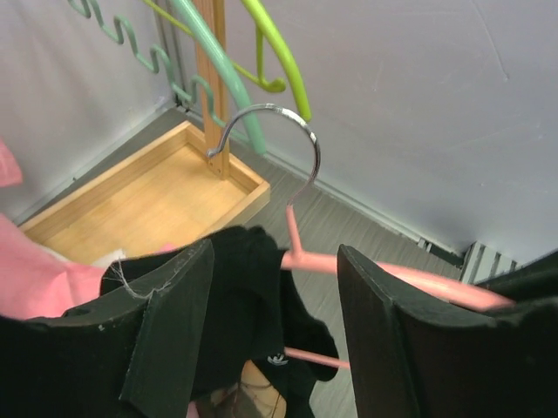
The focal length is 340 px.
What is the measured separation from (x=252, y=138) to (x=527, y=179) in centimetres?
47.5

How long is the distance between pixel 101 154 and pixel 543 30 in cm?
75.3

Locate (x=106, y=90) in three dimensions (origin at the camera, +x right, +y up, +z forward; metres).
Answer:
(-0.334, 0.234, 0.657)

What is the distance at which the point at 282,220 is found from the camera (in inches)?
25.44

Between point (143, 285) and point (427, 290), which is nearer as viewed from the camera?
point (143, 285)

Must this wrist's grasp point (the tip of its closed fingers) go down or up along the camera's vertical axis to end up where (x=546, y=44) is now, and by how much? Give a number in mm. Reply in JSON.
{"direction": "up", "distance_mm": 206}

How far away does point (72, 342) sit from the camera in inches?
1.92

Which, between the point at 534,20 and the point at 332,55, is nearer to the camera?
the point at 534,20

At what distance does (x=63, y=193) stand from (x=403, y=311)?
0.743 metres

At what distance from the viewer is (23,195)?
2.022ft

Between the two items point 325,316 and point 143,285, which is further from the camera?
point 325,316

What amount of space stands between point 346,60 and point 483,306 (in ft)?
1.533

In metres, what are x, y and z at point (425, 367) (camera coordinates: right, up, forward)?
(0.027, -0.029, 0.062)

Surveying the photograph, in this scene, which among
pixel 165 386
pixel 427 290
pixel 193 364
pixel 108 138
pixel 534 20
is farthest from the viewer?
pixel 108 138

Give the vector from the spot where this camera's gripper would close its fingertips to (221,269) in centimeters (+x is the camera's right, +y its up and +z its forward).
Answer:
(-3.1, -1.7, 4.9)

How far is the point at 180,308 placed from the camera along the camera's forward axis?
102mm

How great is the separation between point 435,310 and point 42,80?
666 mm

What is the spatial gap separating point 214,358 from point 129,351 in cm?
18.9

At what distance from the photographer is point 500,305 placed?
0.166 meters

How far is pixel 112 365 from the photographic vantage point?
0.060m

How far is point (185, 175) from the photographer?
0.682 meters

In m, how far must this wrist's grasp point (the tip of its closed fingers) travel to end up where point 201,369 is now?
0.146

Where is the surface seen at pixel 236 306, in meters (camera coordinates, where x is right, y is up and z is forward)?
(-0.027, -0.061, 0.217)

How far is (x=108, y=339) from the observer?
5.8 cm

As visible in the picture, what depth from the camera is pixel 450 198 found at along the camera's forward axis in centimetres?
61.6

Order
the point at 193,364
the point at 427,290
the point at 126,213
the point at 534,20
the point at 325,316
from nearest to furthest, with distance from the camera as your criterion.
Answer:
the point at 193,364, the point at 427,290, the point at 534,20, the point at 325,316, the point at 126,213

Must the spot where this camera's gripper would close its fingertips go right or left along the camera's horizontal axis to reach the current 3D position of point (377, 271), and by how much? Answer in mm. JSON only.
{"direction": "right", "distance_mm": 33}
